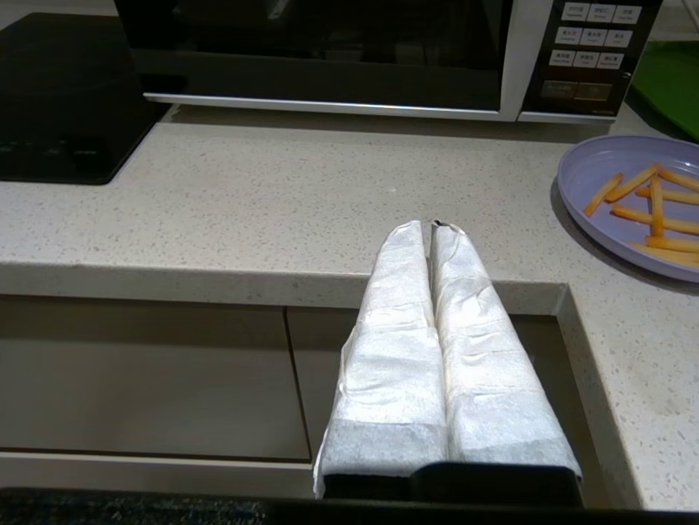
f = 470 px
Checking: how far is the keypad at x=589, y=50 from my camera right now? [cm]
Not visible? Then just say unknown. -> 40.2 centimetres
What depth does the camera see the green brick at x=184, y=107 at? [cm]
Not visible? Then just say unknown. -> unknown
